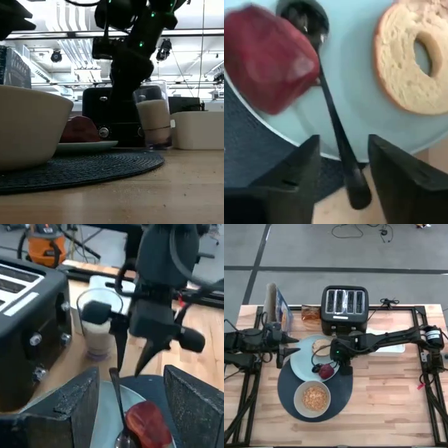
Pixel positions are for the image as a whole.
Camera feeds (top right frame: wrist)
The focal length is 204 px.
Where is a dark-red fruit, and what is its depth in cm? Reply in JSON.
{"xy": [266, 59], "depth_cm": 12.7}
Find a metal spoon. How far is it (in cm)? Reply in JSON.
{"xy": [330, 106], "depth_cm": 17.3}
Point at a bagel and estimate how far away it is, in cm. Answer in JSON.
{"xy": [424, 57], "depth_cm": 18.7}
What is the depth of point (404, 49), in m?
0.174
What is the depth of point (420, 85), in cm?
17.5
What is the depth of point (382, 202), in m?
0.086
